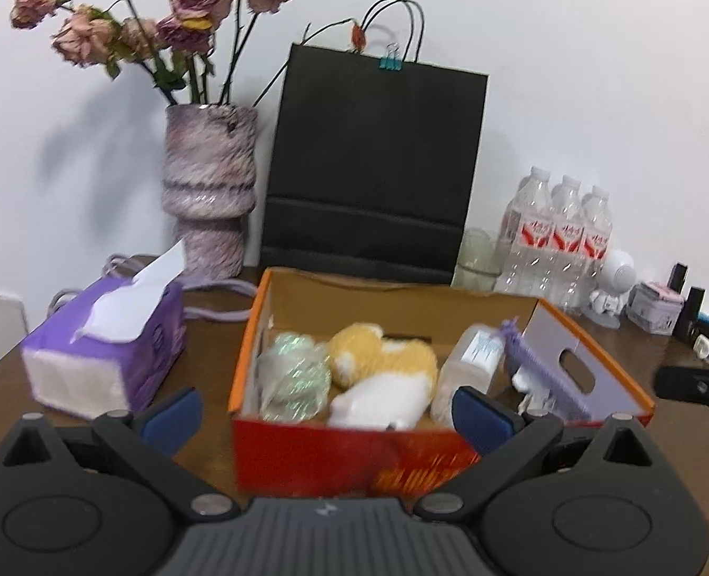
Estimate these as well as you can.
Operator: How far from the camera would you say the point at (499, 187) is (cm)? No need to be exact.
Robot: Approximately 58 centimeters.
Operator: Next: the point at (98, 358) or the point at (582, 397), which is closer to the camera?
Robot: The nearer one is the point at (98, 358).
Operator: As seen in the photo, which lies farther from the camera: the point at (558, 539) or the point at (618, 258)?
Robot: The point at (618, 258), it's more distant.
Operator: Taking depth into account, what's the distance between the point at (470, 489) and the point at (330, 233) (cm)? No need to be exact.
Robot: Approximately 43 centimeters.
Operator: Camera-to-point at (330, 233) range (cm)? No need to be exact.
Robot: 48 centimeters.
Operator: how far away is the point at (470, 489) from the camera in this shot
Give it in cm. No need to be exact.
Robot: The point at (470, 489) sits about 6 centimeters away.
